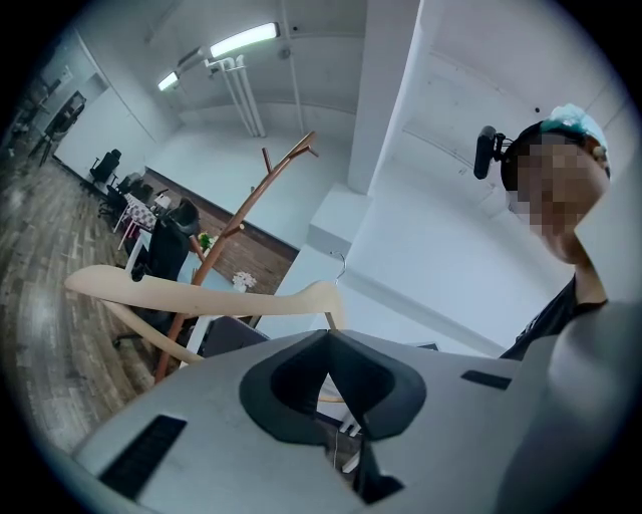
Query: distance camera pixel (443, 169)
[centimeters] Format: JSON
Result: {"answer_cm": 144}
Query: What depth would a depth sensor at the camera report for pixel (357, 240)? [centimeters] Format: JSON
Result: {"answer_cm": 139}
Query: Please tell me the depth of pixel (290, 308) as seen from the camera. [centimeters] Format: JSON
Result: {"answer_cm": 16}
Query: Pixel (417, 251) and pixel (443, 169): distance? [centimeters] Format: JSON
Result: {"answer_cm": 119}
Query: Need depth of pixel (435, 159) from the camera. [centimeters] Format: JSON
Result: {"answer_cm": 141}
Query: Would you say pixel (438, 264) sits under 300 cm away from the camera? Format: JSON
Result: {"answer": true}
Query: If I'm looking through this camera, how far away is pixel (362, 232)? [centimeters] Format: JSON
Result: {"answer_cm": 145}
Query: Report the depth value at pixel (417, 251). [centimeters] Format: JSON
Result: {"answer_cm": 138}
